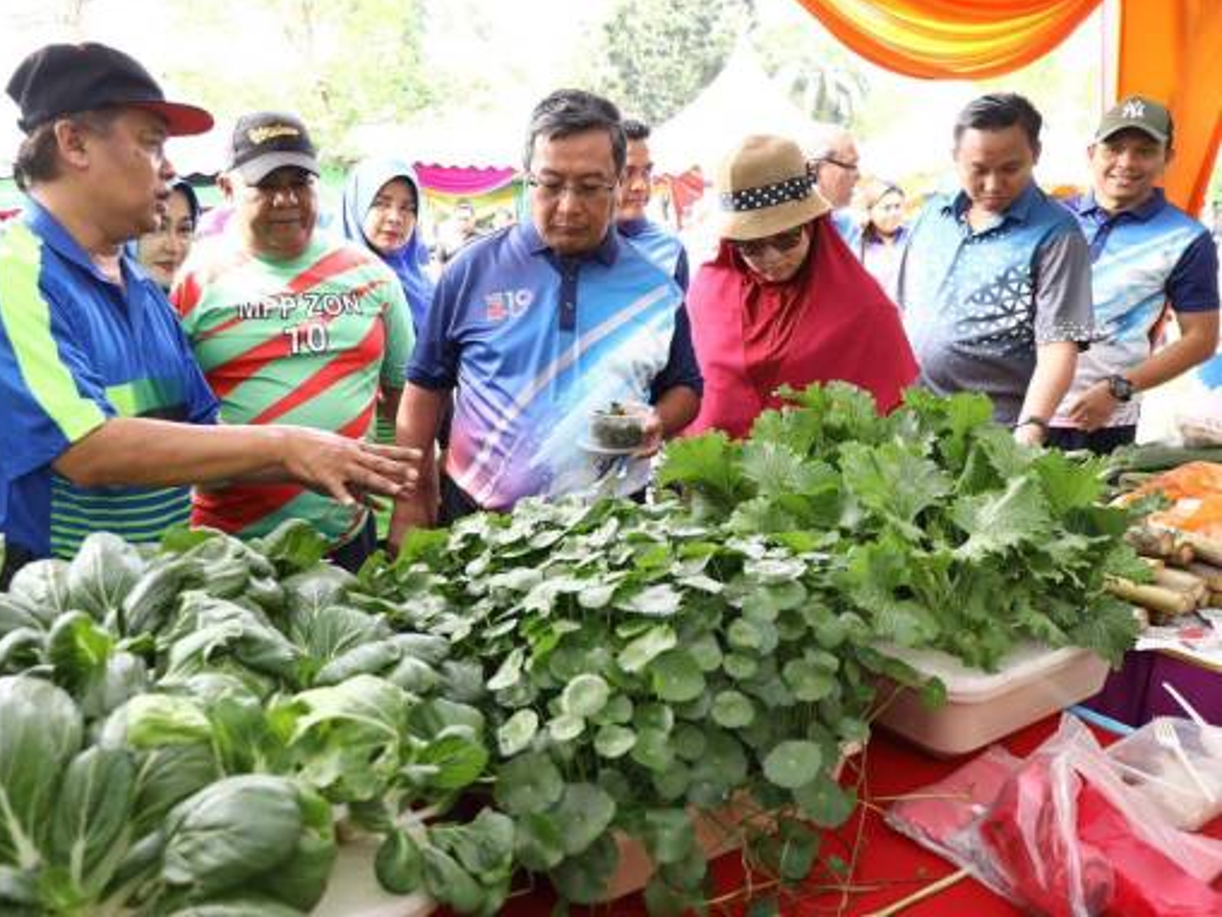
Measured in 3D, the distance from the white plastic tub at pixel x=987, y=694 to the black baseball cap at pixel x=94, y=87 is 1.44 meters.
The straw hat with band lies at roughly 2.28 meters from the camera.
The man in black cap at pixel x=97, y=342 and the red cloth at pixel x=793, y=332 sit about 1.30 meters from each other.
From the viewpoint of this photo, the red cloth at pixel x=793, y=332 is 2.44 meters away.
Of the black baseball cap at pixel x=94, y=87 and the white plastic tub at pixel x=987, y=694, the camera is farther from the black baseball cap.
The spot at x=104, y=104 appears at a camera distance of 1.82 meters.
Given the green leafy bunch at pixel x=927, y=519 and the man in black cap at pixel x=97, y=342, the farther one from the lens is the man in black cap.
